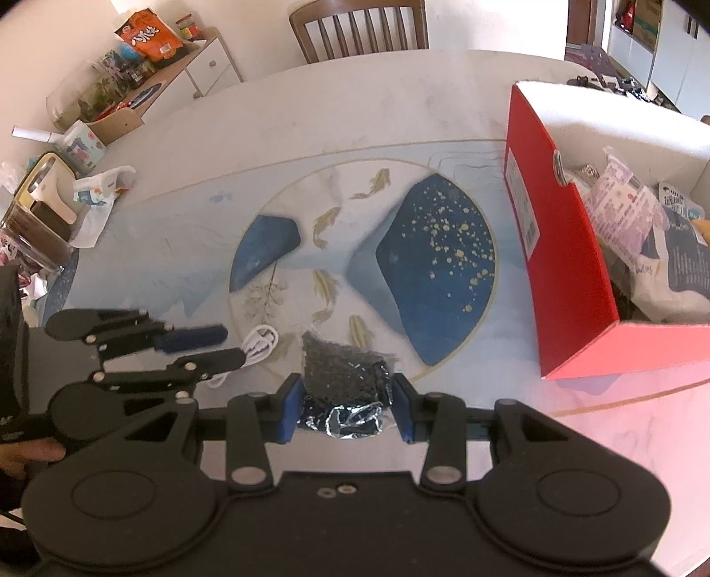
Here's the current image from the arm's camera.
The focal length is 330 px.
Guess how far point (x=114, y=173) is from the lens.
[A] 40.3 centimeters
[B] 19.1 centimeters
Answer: [A]
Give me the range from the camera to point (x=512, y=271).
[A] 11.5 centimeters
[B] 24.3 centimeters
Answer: [B]
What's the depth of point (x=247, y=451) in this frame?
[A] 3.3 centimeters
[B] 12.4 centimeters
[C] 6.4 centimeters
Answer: [C]
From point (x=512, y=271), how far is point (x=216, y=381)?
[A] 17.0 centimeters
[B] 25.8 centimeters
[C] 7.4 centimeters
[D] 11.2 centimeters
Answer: [B]
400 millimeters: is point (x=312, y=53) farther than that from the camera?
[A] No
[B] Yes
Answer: [B]
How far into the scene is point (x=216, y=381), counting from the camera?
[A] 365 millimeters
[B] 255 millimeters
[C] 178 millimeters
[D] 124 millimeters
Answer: [B]
